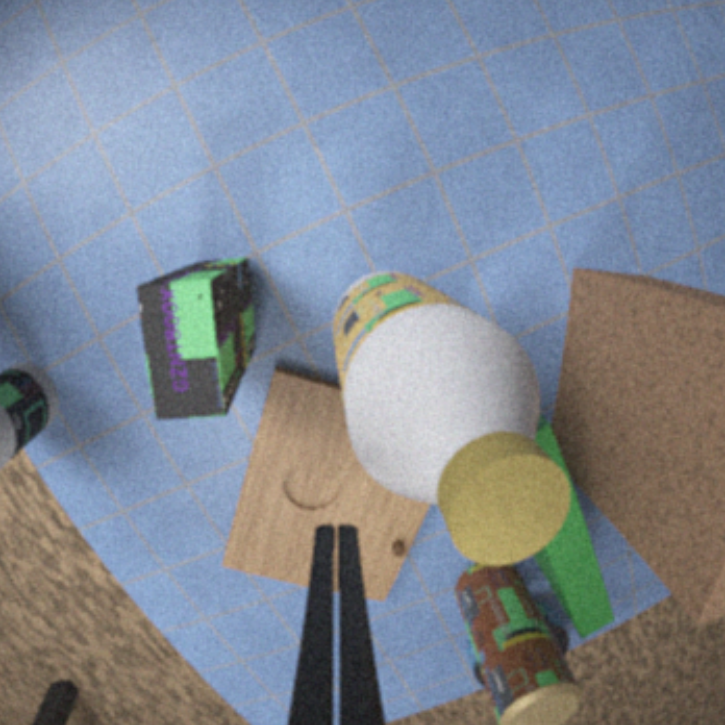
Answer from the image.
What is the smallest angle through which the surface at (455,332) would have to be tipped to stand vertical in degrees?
27
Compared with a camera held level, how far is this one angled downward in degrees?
73
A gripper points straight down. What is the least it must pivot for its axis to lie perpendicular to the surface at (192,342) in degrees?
0
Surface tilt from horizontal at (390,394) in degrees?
63
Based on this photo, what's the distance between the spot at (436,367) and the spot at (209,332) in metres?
0.09
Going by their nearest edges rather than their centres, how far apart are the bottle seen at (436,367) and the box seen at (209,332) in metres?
0.05
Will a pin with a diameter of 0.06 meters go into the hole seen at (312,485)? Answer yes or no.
no
